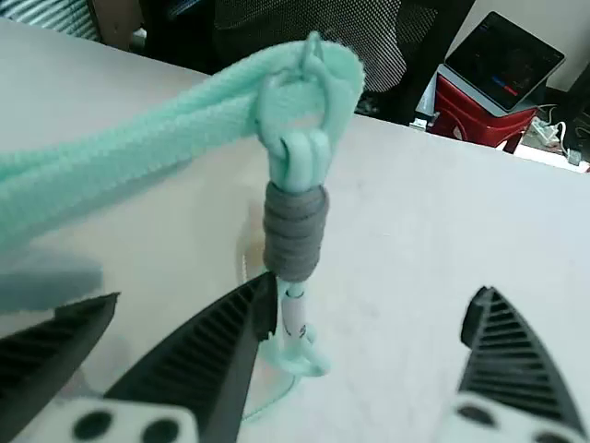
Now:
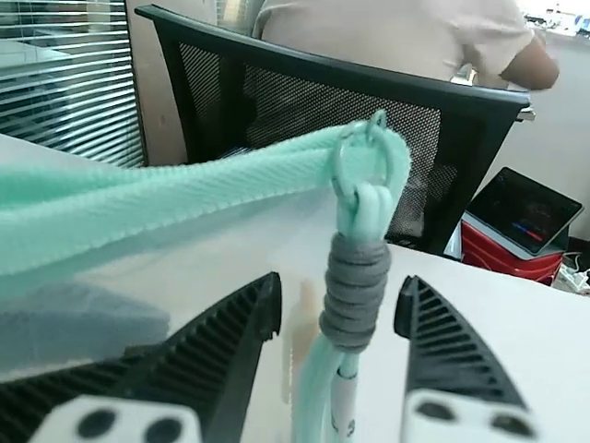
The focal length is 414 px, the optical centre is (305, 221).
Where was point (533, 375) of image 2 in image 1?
[478, 242]
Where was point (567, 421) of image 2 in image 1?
[503, 282]
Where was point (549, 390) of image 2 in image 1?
[491, 256]
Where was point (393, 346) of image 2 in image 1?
[350, 223]
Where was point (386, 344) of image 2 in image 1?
[344, 222]
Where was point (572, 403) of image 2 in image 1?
[509, 266]
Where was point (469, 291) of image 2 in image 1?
[429, 163]
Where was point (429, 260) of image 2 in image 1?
[393, 133]
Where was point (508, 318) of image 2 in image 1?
[463, 189]
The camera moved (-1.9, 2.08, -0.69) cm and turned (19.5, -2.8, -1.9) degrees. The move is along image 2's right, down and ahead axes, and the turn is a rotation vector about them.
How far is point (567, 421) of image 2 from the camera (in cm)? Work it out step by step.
In image 1: (503, 282)
Lens distortion: small
Corrected for the turn = (503, 282) rotated by (-19.5, 2.8, 1.9) degrees = (550, 453)
Disparity in y = 453 - 421 = 32 px
Pixels from centre = 453 - 221 = 232 px
Depth = (focal length * move down - pixels from centre * move ahead) / disparity = (414 * 2.08 - 232 * (-0.69)) / 32 = (861.12 - (-160.08)) / 32 = 1021.2 / 32 = 31.9 cm
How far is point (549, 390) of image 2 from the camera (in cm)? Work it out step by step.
In image 1: (491, 256)
Lens distortion: small
Corrected for the turn = (491, 256) rotated by (-19.5, 2.8, 1.9) degrees = (532, 419)
Disparity in y = 419 - 390 = 29 px
Pixels from centre = 419 - 221 = 198 px
Depth = (focal length * move down - pixels from centre * move ahead) / disparity = (414 * 2.08 - 198 * (-0.69)) / 29 = (861.12 - (-136.62)) / 29 = 997.74 / 29 = 34.4 cm
